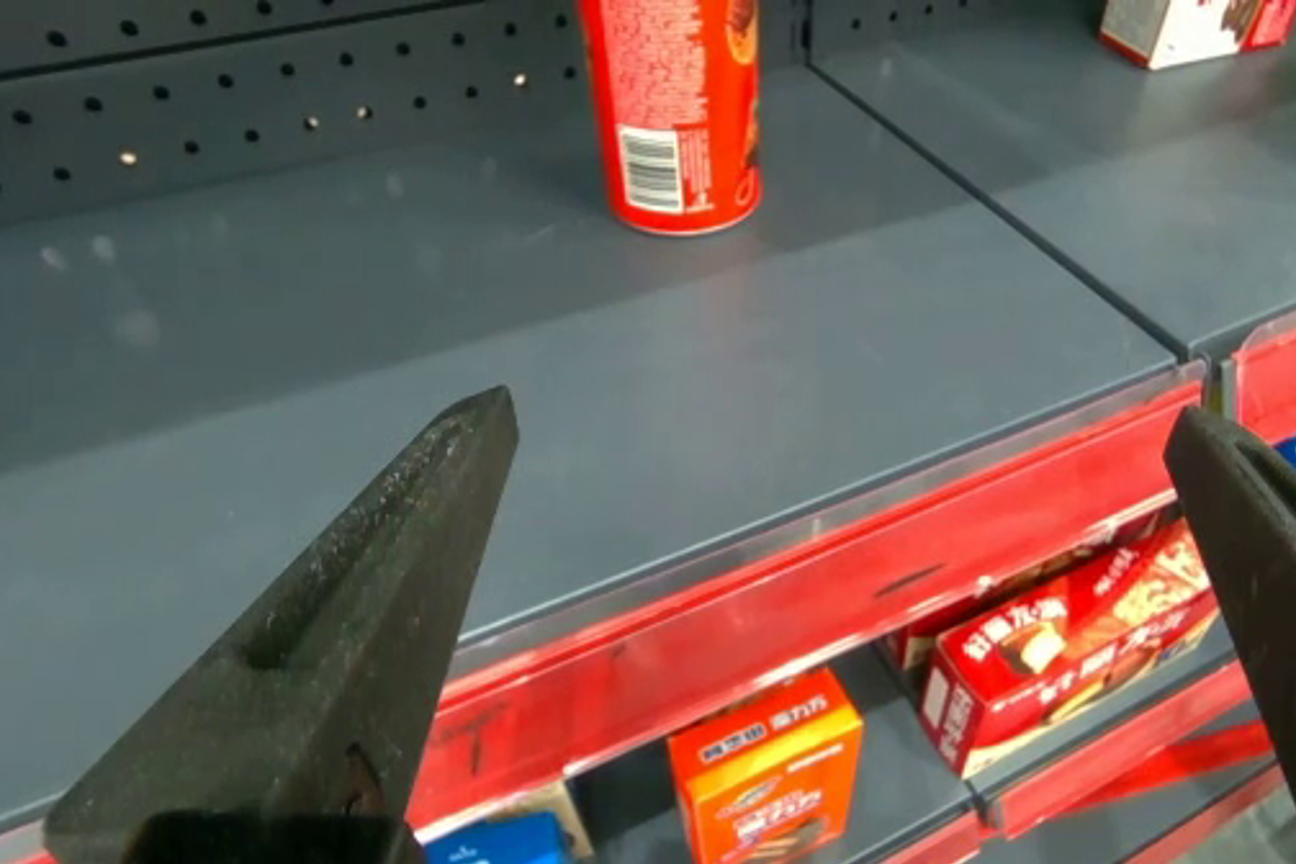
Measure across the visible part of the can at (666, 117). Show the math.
Actual size ≈ 6.0 cm
Edge pixels: (596, 118), (756, 116)
Apparent size = √((756 − 596)² + (118 − 116)²) = 160 px
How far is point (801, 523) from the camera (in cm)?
25.1
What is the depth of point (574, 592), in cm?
23.4
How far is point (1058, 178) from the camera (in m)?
0.386
